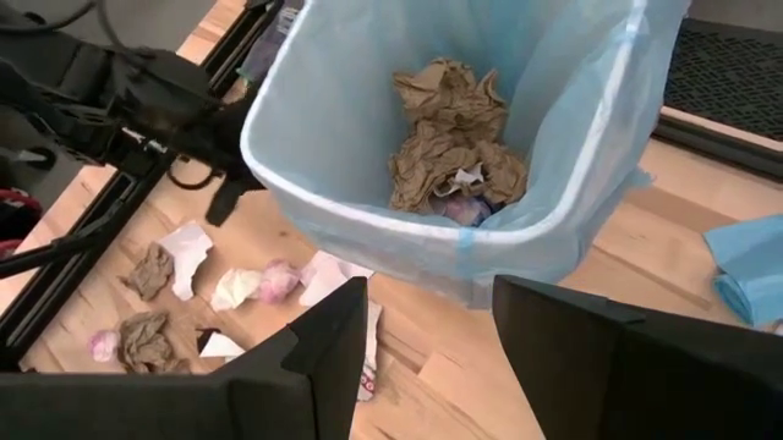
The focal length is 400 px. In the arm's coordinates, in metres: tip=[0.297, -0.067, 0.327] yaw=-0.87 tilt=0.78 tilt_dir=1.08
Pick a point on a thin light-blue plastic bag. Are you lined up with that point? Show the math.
Thin light-blue plastic bag: at (587, 136)
Spot straight below the gripper: (516, 349)
Gap right in the picture ≈ 0.054 m
Gap up in the picture ≈ 0.069 m
Picture right, in the arm's axes = (cos(yaw), sin(yaw)) = (cos(-0.87), sin(-0.87)) = (0.645, -0.764)
Picture up, in the arm's axes = (-sin(yaw), cos(yaw)) = (0.764, 0.645)
Move = gap right · picture right + gap up · picture up = 0.054 · (0.645, -0.764) + 0.069 · (0.764, 0.645) = (0.088, 0.003) m
Target = tip + move = (0.297, -0.067) + (0.088, 0.003) = (0.385, -0.064) m
Length of the move = √(0.088² + 0.003²) = 0.088 m
Lined up (within 0.02 m)? 0.088 ≥ 0.02, so no
